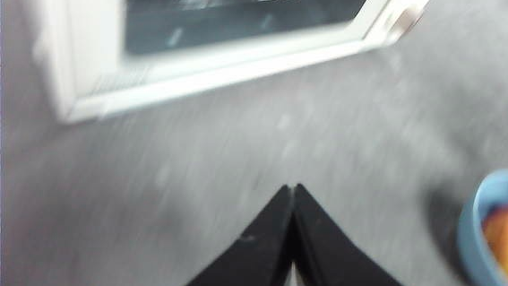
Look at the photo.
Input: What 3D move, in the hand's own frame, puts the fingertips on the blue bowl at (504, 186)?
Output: Shift 20.4 cm right, 14.9 cm down and 23.6 cm forward.
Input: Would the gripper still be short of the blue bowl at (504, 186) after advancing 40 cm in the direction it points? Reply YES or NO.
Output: NO
